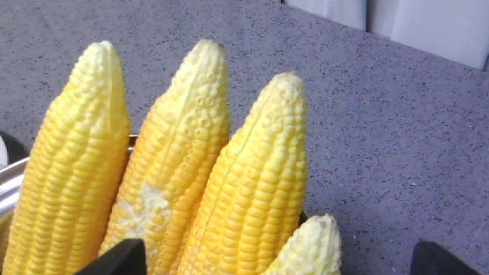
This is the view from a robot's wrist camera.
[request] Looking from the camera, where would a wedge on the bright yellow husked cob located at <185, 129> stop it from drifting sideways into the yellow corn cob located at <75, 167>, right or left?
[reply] left
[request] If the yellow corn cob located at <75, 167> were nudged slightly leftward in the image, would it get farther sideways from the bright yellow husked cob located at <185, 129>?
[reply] yes
